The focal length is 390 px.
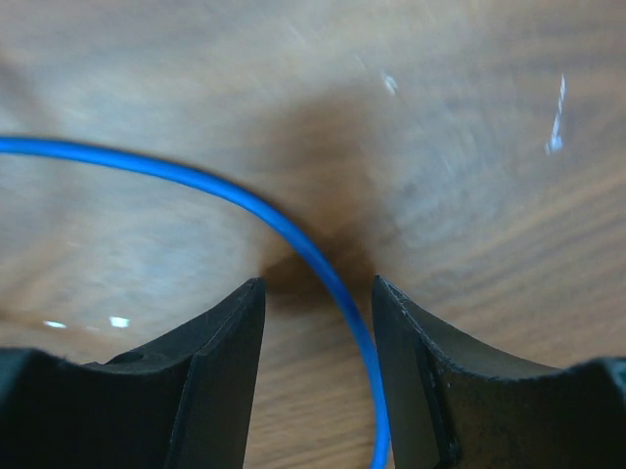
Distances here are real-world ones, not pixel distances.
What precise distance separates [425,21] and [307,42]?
0.038m

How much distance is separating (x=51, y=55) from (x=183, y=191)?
0.193 feet

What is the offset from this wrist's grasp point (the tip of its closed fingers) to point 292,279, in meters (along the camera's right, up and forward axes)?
(-0.010, 0.002, 0.003)

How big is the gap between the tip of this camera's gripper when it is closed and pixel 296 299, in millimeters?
12

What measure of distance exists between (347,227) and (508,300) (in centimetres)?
7.3

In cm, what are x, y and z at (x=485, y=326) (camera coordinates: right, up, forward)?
(6.9, -3.6, 16.0)

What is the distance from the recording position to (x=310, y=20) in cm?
12.1

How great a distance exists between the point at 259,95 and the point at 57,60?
66 millimetres

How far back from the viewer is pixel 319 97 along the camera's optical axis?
0.422 feet

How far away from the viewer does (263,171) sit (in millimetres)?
137

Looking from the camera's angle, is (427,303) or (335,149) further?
(427,303)

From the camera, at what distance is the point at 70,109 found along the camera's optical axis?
0.129 metres

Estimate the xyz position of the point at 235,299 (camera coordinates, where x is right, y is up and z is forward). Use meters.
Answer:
(-0.026, -0.018, 0.118)

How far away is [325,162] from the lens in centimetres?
13.6

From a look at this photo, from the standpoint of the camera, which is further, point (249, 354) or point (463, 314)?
point (463, 314)

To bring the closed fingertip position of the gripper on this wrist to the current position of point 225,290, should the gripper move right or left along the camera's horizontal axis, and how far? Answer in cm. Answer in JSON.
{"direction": "left", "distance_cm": 3.7}

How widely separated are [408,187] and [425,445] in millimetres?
88

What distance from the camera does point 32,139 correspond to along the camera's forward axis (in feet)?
0.430

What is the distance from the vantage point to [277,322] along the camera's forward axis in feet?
0.520

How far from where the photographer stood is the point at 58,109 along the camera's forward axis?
129 millimetres

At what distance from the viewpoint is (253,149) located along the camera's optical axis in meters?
0.134

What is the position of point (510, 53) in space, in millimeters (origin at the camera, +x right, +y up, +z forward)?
(62, 61, 124)

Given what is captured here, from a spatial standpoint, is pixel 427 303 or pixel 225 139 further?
pixel 427 303

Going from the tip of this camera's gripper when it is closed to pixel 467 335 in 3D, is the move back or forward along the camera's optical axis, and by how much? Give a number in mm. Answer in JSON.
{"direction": "back", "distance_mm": 60}
